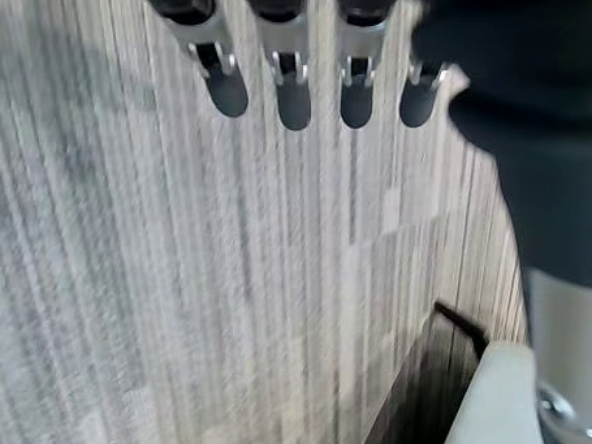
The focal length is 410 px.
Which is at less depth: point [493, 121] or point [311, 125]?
point [493, 121]
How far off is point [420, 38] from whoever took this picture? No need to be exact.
3 in
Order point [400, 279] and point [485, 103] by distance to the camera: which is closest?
point [485, 103]
